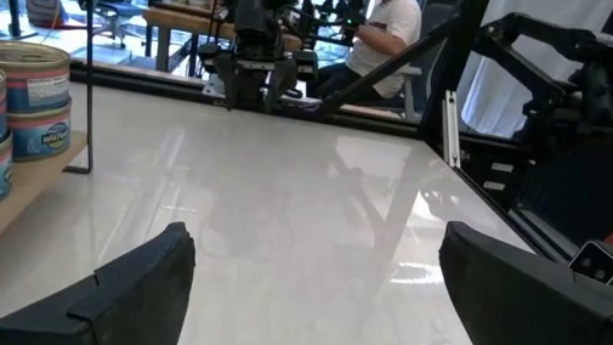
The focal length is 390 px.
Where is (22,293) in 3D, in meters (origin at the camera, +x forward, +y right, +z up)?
(0.228, -0.175, -0.074)

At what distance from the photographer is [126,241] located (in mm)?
287

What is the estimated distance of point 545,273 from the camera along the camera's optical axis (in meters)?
0.076

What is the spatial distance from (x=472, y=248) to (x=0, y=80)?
31.4 centimetres

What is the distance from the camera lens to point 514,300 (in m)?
0.079

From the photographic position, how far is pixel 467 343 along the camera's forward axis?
0.907 ft

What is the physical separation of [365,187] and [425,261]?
120 millimetres

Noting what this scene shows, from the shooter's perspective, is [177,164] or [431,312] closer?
[431,312]

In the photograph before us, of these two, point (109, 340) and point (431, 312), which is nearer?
point (109, 340)

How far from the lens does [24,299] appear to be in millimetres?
225

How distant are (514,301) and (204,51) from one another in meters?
0.594

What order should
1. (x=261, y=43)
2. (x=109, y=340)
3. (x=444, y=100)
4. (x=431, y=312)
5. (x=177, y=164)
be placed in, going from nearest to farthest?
(x=109, y=340) < (x=431, y=312) < (x=177, y=164) < (x=261, y=43) < (x=444, y=100)

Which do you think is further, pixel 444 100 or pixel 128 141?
pixel 444 100

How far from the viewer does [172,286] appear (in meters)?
0.086

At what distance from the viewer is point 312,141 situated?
0.524 meters

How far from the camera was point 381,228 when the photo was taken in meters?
0.377

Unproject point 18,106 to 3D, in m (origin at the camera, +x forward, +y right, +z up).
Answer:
(0.306, -0.237, 0.055)

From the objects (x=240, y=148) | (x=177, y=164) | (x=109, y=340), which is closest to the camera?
(x=109, y=340)

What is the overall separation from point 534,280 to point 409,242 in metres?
0.303

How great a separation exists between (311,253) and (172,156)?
0.191 meters

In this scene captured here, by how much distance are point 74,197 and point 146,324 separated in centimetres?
29.4

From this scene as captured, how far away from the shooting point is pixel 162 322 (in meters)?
0.081

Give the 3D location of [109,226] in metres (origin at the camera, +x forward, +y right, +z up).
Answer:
(0.297, -0.154, -0.042)
